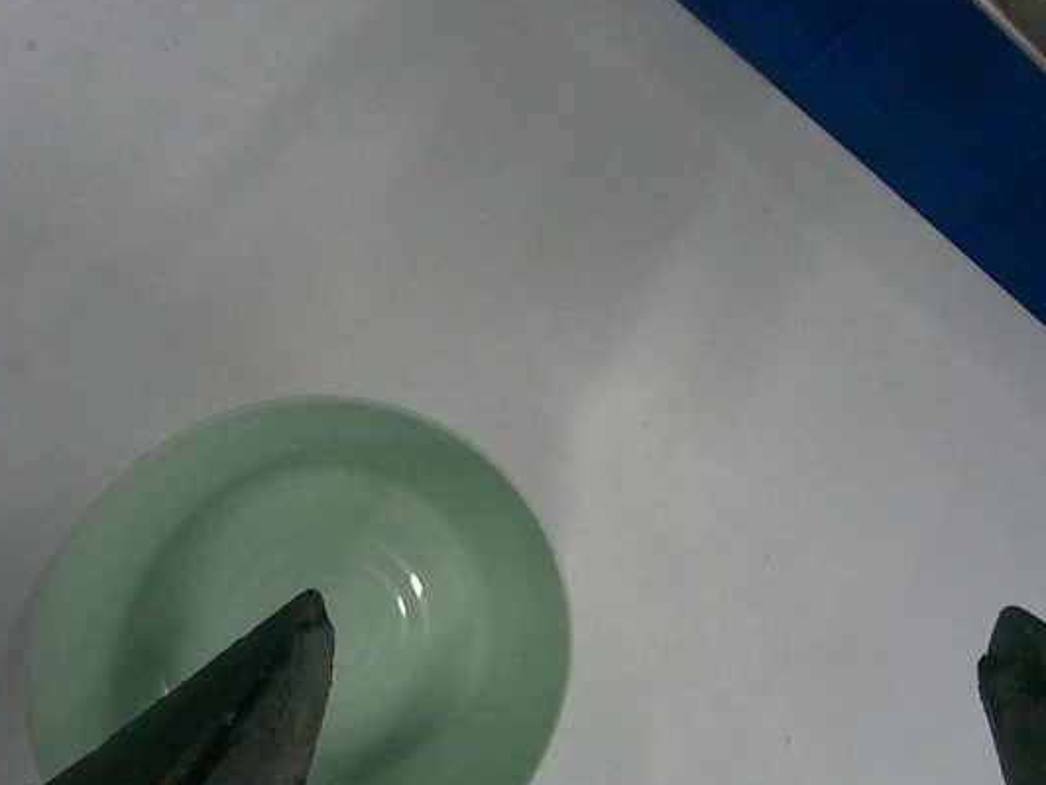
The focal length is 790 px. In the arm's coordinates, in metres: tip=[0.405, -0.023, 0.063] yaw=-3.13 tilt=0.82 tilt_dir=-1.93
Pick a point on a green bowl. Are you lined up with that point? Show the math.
Green bowl: pixel (390, 636)
Spot straight below the gripper: (448, 623)
Gap right in the picture: about -0.016 m
Gap up in the picture: about -0.004 m
Picture right, in the arm's axes = (cos(yaw), sin(yaw)) = (cos(-3.13), sin(-3.13)) = (-1.000, -0.012)
Picture up, in the arm's axes = (-sin(yaw), cos(yaw)) = (0.012, -1.000)
Move = gap right * picture right + gap up * picture up = -0.016 * (-1.000, -0.012) + (-0.004) * (0.012, -1.000) = (0.016, 0.004) m
New position = tip + move = (0.405, -0.023) + (0.016, 0.004) = (0.421, -0.019) m
Length of the move = sqrt(0.016^2 + 0.004^2) = 0.016 m
Lined up (within 0.02 m)? 0.016 < 0.02, so yes
